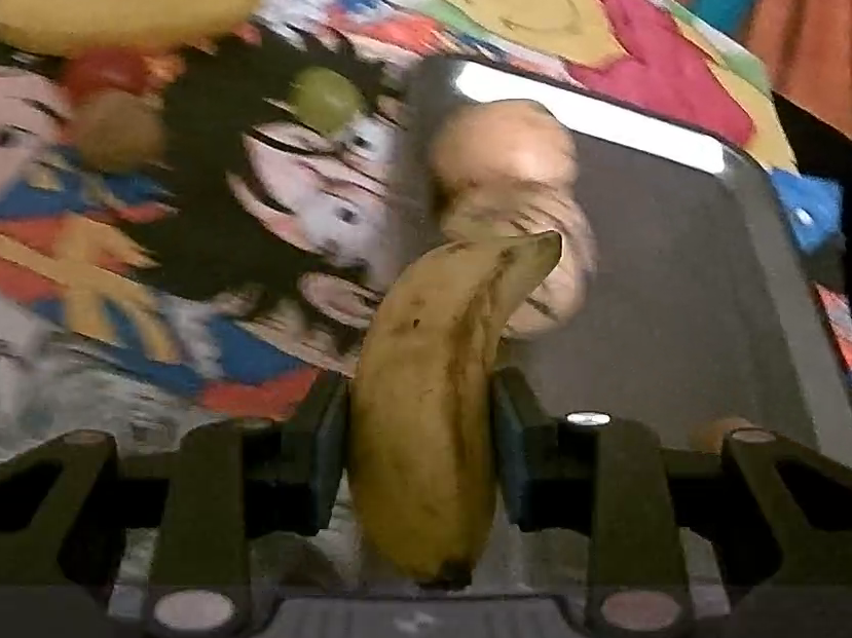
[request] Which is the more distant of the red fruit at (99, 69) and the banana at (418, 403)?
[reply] The red fruit lies farther out.
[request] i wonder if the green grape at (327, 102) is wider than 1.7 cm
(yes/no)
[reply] yes
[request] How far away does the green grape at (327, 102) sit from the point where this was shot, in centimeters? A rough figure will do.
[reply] 29 cm.
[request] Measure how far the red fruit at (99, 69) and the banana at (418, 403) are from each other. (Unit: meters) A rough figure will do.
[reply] It's about 0.18 m.
